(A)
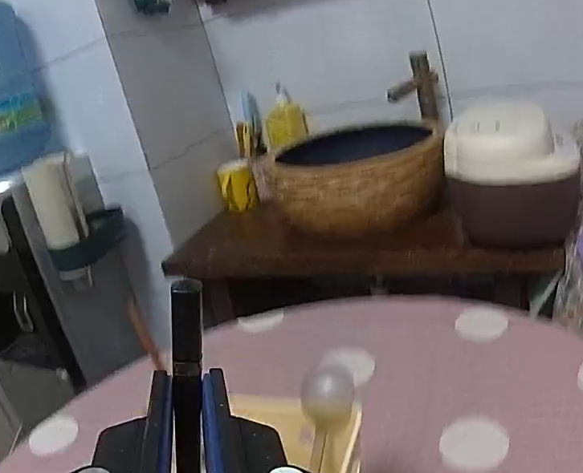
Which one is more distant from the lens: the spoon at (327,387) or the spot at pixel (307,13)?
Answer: The spot at pixel (307,13) is the farther one.
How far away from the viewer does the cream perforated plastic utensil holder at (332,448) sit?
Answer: Looks like 30.5 cm.
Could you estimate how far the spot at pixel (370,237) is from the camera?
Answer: Estimated at 89.9 cm.
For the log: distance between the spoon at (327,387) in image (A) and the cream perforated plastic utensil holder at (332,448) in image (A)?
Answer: Estimated: 4.4 cm.
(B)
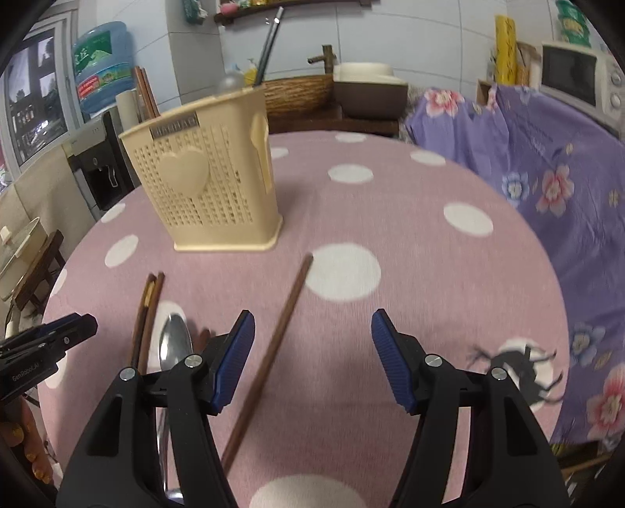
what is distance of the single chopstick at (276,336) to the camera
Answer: Close to 17.3 cm.
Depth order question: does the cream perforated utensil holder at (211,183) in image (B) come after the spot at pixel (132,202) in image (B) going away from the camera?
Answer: No.
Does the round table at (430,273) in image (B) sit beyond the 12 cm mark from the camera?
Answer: Yes.
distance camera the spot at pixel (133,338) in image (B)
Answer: The camera is 16.7 cm from the spot at pixel (133,338) in image (B).
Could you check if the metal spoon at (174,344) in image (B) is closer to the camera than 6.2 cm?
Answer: No.
